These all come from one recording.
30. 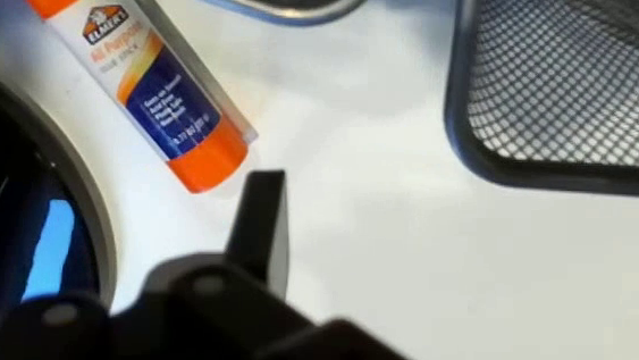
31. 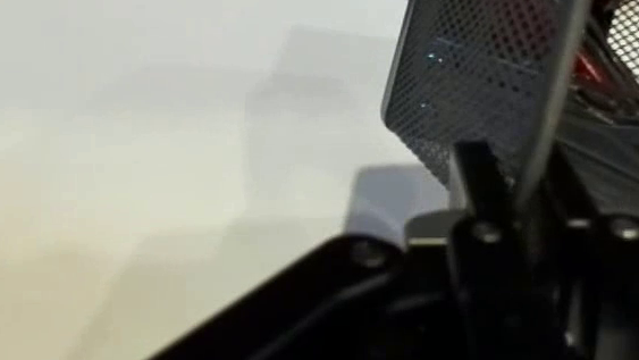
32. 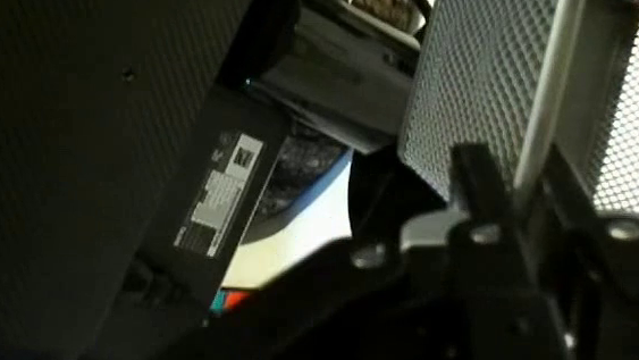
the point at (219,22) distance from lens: 0.413 m
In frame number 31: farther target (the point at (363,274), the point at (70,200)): the point at (70,200)
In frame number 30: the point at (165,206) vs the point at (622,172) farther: the point at (165,206)
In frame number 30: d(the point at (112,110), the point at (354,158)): 0.090 m
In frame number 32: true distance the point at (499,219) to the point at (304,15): 0.314 m
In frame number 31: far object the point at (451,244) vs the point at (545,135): the point at (545,135)
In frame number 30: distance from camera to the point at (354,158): 0.309 m
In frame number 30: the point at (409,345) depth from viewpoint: 0.358 m
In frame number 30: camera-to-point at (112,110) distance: 0.308 m
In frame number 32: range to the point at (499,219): 0.132 m
